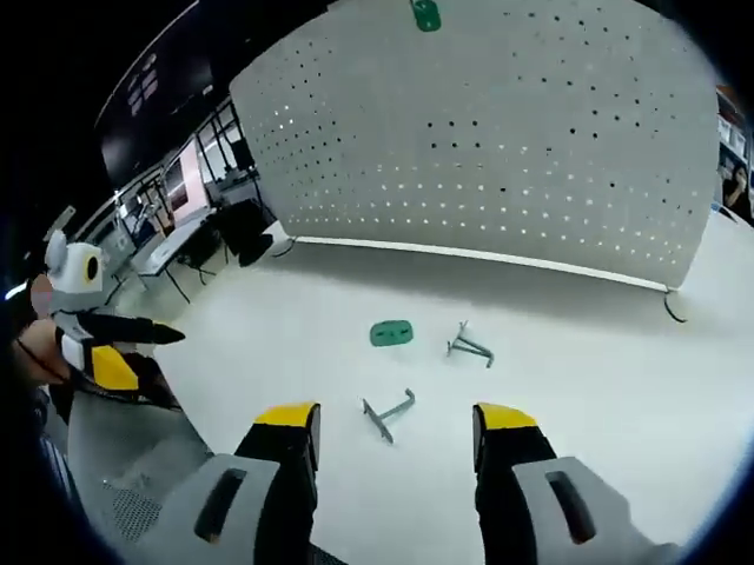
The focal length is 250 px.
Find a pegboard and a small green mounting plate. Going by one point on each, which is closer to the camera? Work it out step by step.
Pegboard: at (537, 128), depth: about 17.7 cm
Small green mounting plate: at (394, 332), depth: about 25.2 cm
Comparison: 17.7 < 25.2
Closer to the camera: pegboard
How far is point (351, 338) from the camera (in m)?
0.27
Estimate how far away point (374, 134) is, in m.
0.26
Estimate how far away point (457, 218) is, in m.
0.30
